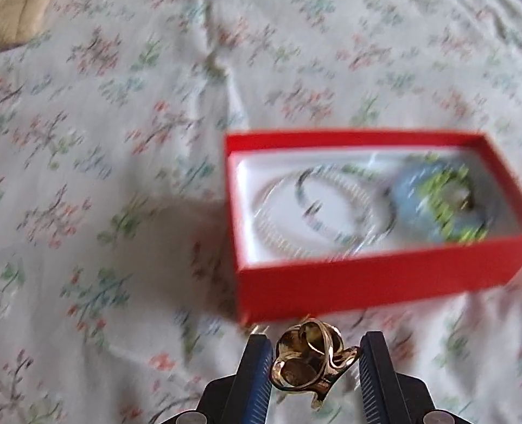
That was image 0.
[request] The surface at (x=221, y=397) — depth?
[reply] 0.091 m.
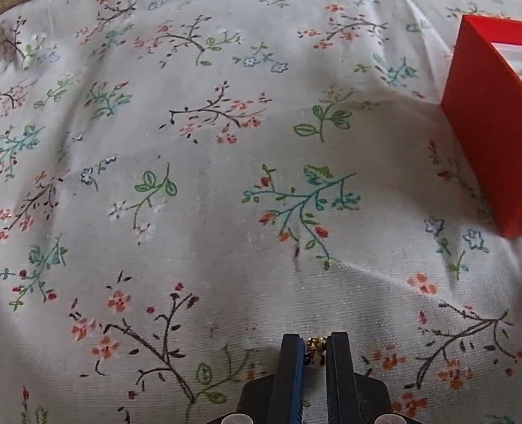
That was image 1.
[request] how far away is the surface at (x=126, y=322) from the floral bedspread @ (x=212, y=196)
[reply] 0.064 m.
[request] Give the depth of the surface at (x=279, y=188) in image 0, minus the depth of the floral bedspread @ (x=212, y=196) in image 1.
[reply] 0.059 m.
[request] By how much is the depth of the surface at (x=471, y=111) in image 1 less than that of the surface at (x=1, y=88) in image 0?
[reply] 0.184 m.
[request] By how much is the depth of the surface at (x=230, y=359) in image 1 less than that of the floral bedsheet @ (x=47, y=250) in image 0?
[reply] 0.107 m.
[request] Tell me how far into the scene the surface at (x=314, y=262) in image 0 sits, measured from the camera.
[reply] 0.177 m.
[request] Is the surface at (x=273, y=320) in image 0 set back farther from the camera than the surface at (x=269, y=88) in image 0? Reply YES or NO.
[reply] NO.
